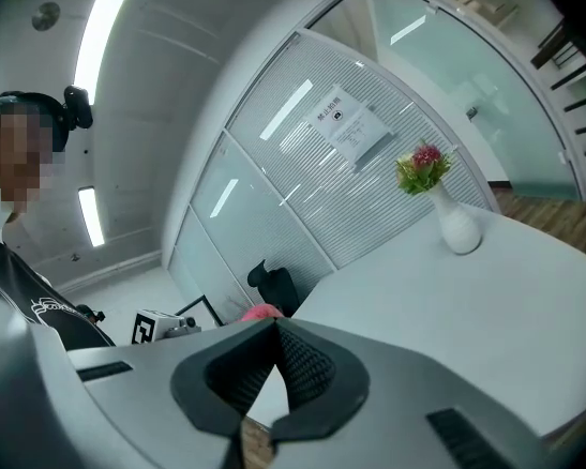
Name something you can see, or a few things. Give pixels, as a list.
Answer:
- apple (257, 314)

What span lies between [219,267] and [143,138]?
2.413 metres

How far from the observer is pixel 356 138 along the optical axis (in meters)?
0.920

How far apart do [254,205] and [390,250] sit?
114.4 cm

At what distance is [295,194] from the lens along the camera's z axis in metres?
1.230

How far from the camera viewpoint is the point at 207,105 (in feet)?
4.744

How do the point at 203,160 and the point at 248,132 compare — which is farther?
the point at 203,160

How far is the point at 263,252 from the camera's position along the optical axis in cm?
153.7

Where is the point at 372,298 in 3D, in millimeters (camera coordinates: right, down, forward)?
(283, 222, 522)

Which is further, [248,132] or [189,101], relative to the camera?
[189,101]

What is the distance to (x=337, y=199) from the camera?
1.088 metres

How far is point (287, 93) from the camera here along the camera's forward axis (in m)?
1.043

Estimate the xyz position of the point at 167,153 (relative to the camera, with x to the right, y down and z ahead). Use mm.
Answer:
(-2019, -1357, 2072)

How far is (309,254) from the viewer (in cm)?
129.1

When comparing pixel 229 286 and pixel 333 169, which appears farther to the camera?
pixel 229 286

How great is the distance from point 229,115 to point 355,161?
125.1 centimetres

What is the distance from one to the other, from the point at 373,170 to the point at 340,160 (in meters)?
0.226

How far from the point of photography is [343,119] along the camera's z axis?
0.918 meters
